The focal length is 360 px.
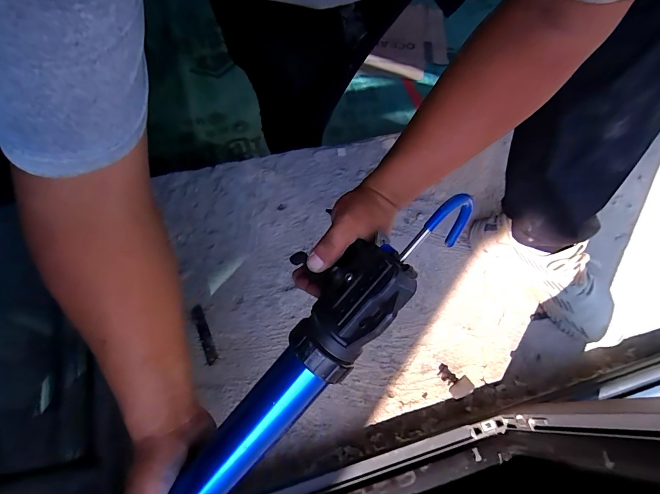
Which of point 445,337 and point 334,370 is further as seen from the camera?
point 445,337

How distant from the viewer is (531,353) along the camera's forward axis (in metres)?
0.618

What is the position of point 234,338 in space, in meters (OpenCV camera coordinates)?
(-0.160, 0.155, 0.606)

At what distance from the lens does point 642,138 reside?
0.457 metres

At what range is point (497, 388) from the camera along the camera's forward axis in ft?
1.937

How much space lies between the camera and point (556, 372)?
2.010 feet

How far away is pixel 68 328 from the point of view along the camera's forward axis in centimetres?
47.5

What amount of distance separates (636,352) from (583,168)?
1.276 feet

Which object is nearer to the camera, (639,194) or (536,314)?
(536,314)

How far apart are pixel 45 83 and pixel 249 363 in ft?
1.565

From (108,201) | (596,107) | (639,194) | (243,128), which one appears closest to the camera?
(108,201)

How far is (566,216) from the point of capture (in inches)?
20.58

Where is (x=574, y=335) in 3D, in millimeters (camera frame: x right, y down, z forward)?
(428, 154, 631)

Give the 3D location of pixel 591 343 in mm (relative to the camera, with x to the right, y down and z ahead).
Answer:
(460, 171, 634)

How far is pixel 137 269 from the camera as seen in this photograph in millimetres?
330

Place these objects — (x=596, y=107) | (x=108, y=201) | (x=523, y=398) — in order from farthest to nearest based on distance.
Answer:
(x=523, y=398) > (x=596, y=107) > (x=108, y=201)

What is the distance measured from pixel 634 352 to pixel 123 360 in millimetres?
790

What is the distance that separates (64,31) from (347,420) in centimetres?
55.7

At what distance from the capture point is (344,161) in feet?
2.546

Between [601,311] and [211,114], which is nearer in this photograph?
[601,311]

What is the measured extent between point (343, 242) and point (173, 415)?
0.819 feet

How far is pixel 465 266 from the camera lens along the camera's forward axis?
684 millimetres

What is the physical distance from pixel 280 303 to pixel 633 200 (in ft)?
2.503
